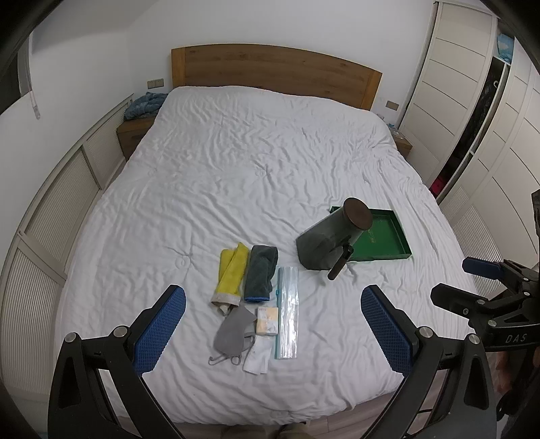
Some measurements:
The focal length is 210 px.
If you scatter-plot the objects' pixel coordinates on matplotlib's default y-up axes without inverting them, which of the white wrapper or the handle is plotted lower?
the handle

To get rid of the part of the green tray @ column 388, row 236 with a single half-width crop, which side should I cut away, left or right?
right

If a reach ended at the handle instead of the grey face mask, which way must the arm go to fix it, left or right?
left

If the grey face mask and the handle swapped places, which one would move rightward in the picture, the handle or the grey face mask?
the grey face mask

